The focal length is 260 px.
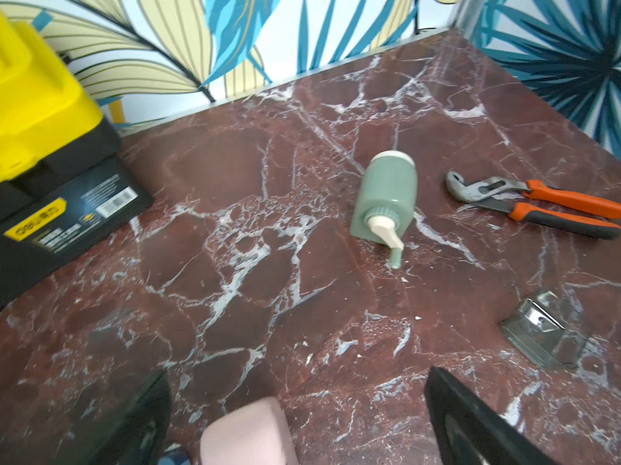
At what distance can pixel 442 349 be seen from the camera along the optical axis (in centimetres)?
27.5

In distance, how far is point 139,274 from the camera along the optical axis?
305 mm

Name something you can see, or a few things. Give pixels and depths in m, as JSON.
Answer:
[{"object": "pale pink sharpener", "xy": [245, 430], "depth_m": 0.178}]

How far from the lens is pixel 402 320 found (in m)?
0.287

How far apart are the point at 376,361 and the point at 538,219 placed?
25.5 cm

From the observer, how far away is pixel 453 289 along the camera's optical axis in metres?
0.302

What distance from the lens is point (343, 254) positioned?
0.320 metres

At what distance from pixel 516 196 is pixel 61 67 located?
0.517m

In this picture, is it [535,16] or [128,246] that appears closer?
[128,246]

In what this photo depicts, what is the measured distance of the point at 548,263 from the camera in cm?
31.6

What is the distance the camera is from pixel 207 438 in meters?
0.178

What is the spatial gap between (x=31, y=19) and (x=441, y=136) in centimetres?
54.7

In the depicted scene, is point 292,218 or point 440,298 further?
point 292,218

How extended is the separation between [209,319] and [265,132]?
26.9 centimetres

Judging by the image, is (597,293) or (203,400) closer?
(203,400)

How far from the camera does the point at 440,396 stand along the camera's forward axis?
8.8 cm

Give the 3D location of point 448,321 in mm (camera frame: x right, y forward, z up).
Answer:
(146, 287, -89)

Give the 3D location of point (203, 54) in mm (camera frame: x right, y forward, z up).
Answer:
(-170, 401, 264)
